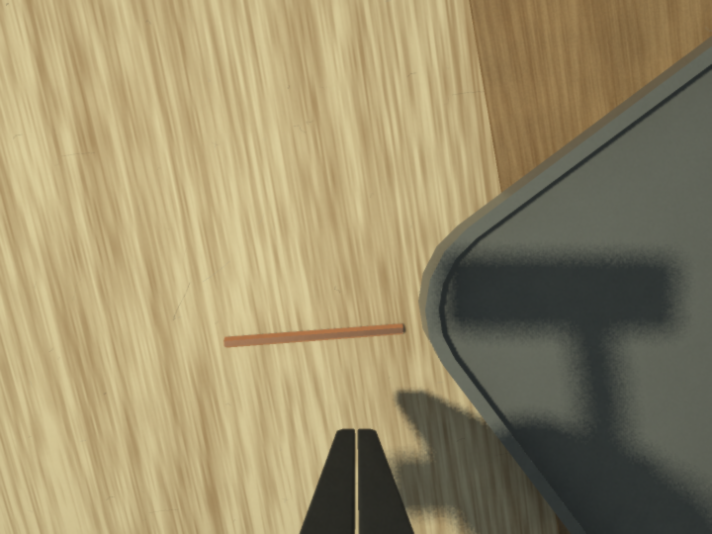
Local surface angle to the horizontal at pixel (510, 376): 0 degrees
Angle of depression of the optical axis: 81 degrees
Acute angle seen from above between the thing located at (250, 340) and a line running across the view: 4 degrees
